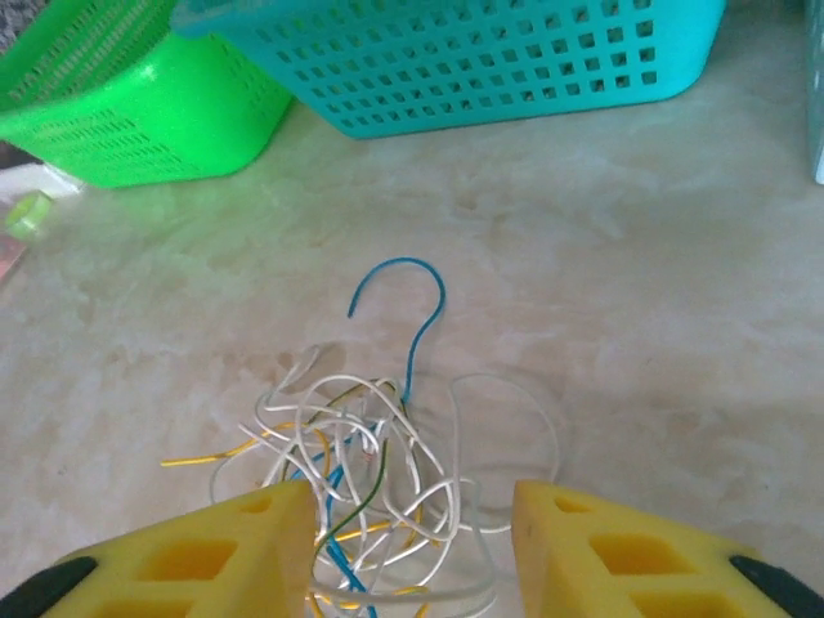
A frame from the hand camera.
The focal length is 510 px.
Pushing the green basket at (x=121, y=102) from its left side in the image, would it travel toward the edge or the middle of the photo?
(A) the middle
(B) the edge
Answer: A
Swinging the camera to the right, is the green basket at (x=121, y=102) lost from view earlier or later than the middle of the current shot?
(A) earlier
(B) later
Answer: A
